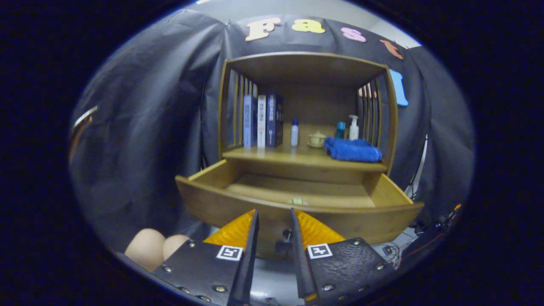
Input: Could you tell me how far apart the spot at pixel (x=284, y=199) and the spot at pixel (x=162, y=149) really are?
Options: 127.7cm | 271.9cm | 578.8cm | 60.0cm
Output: 60.0cm
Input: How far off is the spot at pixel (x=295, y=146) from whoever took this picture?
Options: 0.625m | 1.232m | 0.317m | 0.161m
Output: 0.625m
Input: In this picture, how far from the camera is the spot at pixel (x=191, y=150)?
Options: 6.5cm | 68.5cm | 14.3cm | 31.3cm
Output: 68.5cm
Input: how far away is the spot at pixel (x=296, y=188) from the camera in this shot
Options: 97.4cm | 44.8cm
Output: 44.8cm
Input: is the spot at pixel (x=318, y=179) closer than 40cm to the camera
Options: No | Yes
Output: No
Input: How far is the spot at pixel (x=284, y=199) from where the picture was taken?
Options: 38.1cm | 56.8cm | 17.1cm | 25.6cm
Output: 38.1cm
